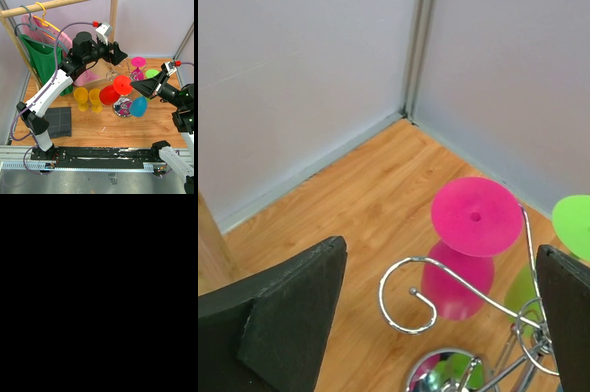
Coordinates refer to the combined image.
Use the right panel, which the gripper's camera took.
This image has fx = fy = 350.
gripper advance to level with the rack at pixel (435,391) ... 32 millimeters
